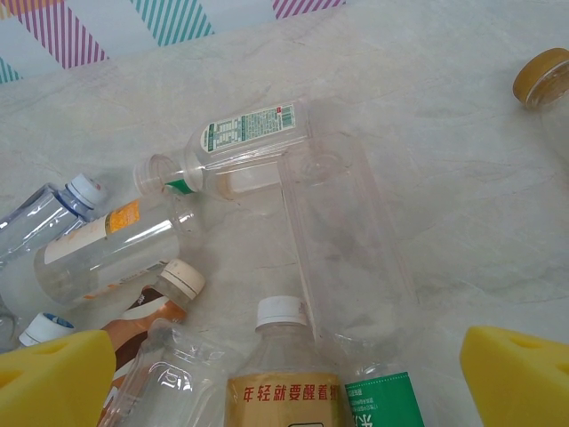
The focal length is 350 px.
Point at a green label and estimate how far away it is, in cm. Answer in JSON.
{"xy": [384, 400], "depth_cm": 16.9}
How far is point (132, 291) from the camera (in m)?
0.298
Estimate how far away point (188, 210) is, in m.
0.296
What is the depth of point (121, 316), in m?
0.236
